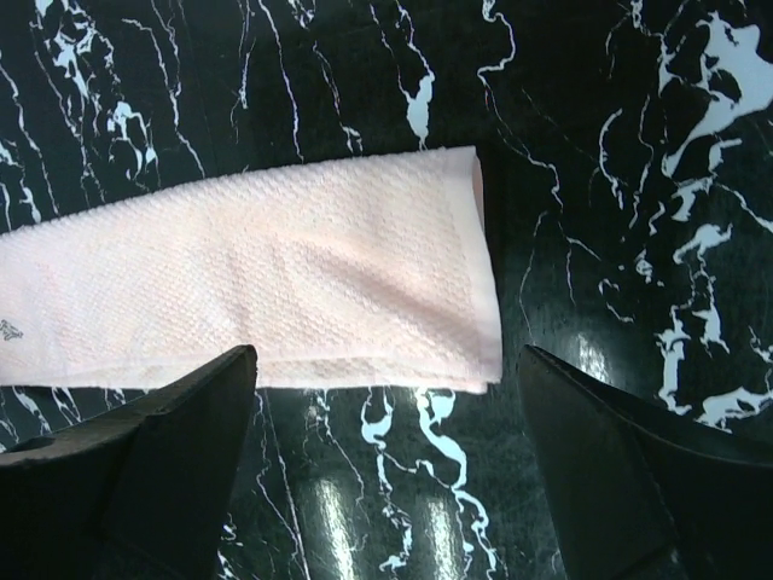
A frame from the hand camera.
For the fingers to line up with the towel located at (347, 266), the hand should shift 2 centimetres left.
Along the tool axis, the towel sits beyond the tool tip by 9 centimetres.
